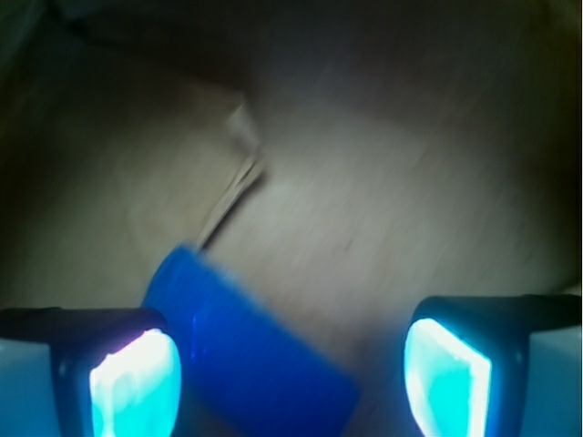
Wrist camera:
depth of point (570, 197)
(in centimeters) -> 9.3cm
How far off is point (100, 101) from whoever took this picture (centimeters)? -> 11.2cm
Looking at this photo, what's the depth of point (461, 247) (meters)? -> 0.100m
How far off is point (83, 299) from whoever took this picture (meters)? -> 0.103m
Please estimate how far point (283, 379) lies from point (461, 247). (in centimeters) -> 7.3cm
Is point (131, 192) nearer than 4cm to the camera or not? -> no
